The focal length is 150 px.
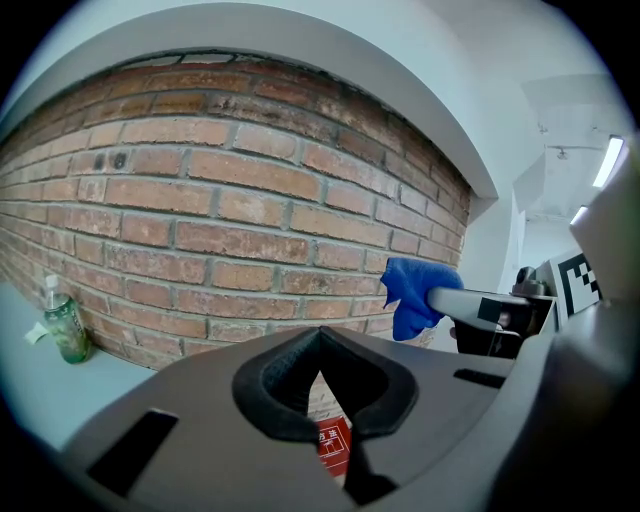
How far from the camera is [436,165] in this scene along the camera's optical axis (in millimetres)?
369

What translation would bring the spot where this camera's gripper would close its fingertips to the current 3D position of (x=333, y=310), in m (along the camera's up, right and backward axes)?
(-0.072, 0.023, -0.217)

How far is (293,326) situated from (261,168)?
309mm

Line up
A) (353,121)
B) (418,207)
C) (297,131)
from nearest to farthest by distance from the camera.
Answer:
(297,131) → (353,121) → (418,207)

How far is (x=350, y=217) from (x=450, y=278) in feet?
0.69

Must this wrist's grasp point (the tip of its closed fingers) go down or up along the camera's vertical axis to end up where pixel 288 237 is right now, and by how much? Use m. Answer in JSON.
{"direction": "up", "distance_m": 0.084}

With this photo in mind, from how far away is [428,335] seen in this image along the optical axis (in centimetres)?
55.7

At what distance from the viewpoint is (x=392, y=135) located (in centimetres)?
29.5

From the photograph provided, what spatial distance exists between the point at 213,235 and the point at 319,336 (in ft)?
0.75

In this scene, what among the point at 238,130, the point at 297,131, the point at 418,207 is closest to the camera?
the point at 238,130

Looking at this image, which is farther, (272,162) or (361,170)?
(361,170)

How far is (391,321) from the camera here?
41.6cm

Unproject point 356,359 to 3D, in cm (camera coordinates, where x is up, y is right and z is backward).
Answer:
(-5.4, 1.9, -6.8)

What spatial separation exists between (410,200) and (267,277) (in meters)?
0.39

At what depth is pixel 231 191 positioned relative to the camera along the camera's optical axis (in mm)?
215

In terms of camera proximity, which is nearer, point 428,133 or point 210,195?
point 210,195

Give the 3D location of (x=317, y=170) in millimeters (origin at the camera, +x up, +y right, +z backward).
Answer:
(154, -4, -256)

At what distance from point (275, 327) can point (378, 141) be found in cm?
46.6

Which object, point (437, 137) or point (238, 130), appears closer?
point (238, 130)

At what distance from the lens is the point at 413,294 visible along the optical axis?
140 mm

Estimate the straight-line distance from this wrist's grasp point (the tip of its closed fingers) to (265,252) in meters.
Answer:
0.18

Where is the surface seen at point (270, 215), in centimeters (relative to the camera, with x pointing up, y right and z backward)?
(6.6, -8.3, -24.5)

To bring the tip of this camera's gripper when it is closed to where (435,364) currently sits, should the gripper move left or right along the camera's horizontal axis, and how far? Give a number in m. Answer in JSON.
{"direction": "right", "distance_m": 0.043}

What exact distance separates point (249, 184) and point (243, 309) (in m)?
0.22

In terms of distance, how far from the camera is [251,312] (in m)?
0.26

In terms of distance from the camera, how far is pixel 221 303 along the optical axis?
240mm

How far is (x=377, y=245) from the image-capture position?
0.34 m
